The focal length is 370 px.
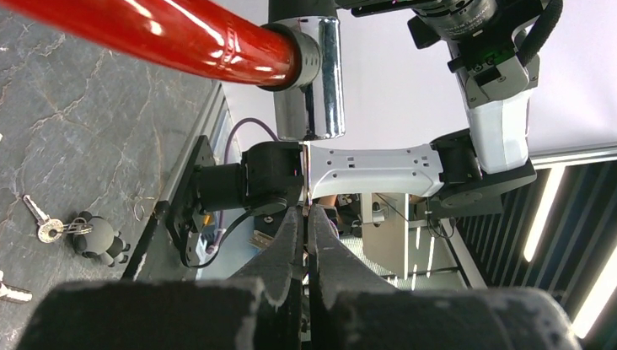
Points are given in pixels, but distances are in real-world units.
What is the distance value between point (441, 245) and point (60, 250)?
442.3cm

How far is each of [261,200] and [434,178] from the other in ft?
0.75

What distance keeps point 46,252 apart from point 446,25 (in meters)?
0.30

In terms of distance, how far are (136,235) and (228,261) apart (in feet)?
0.97

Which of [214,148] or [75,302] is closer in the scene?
[75,302]

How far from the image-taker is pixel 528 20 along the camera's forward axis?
0.26 meters

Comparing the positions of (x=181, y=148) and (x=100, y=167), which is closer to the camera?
(x=100, y=167)

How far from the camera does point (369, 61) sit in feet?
2.35

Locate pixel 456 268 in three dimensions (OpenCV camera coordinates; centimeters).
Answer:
(163.2, 103.1, 401.1)

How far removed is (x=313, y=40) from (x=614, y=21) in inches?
33.16

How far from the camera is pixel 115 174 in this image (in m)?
0.32

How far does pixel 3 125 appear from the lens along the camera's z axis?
209 millimetres

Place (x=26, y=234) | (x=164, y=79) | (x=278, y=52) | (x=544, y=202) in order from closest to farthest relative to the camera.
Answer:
1. (x=278, y=52)
2. (x=26, y=234)
3. (x=164, y=79)
4. (x=544, y=202)

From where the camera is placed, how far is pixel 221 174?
0.48 m

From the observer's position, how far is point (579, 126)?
0.82 metres

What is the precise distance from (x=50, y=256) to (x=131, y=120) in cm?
16.4

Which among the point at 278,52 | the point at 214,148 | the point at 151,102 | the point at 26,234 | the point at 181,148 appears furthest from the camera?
the point at 214,148

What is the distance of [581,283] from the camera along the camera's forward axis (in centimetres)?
268.0

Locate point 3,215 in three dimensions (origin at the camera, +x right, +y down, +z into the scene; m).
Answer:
(-0.169, 0.022, 0.203)

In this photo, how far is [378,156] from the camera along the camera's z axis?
48.5cm

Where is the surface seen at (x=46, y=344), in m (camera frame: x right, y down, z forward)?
(-0.022, 0.014, 0.031)

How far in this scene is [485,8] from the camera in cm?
24.0

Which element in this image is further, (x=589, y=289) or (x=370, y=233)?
(x=589, y=289)
